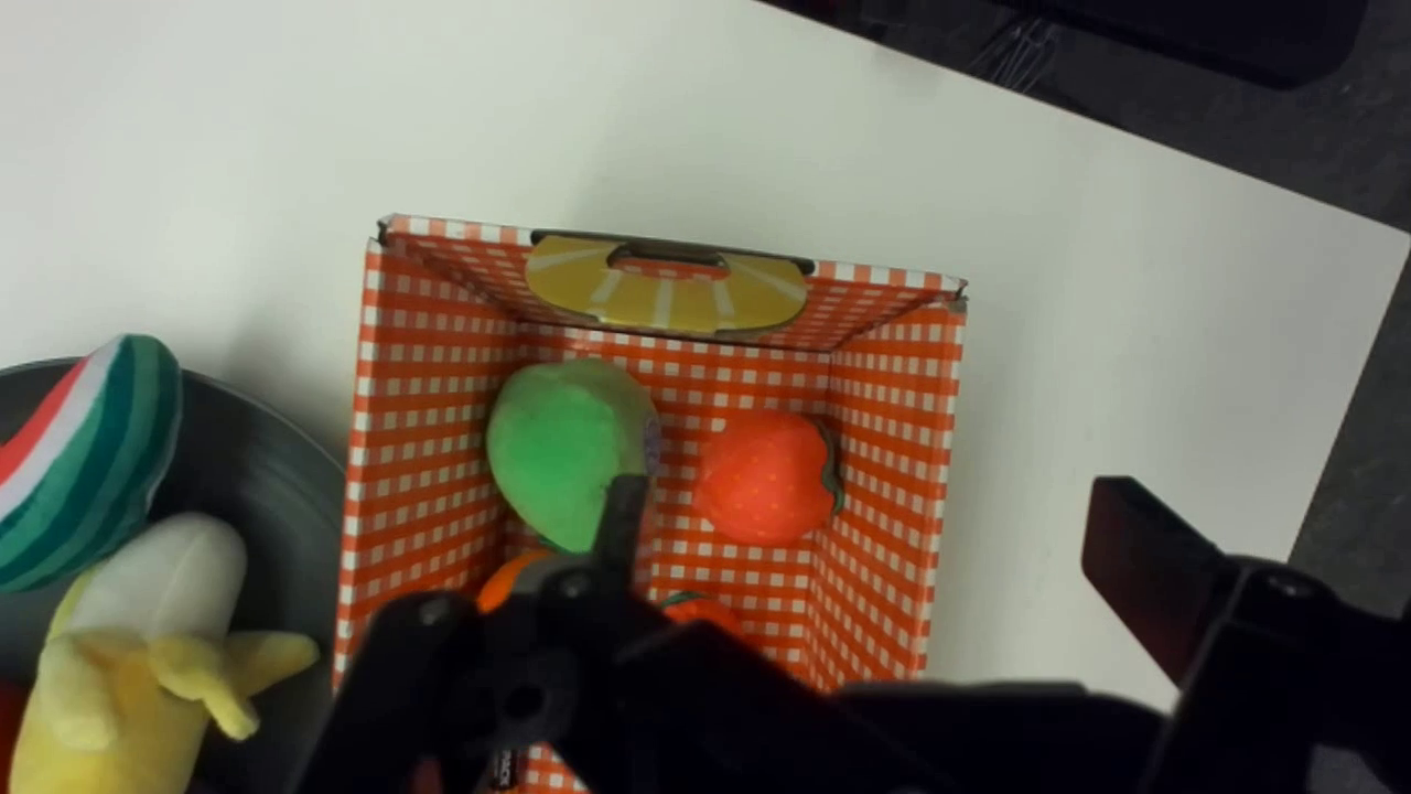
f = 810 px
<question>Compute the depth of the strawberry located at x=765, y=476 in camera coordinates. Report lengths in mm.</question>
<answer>About 286mm</answer>
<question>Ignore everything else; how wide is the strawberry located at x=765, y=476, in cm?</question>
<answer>About 4.7cm</answer>
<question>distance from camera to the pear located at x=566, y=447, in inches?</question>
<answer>About 11.0in</answer>
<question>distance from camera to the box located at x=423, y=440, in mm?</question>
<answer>About 274mm</answer>
